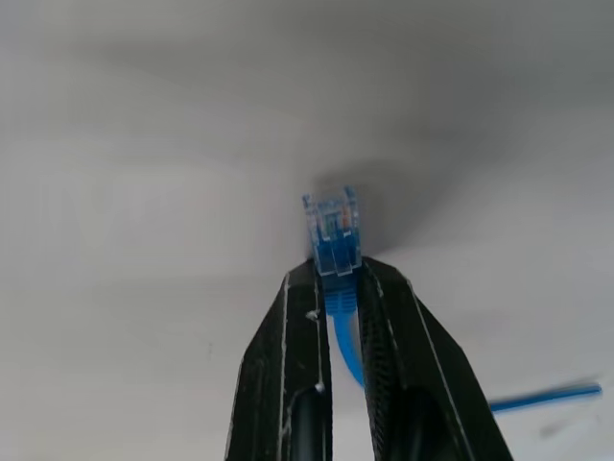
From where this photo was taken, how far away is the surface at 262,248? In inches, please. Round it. About 4 inches from the camera.
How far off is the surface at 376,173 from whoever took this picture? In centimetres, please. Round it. I'd estimate 9 centimetres.
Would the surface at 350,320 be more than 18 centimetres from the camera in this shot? Nope
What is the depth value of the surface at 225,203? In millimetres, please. About 92 millimetres.
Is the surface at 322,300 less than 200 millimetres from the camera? Yep
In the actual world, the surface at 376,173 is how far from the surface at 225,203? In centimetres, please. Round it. My estimate is 4 centimetres.
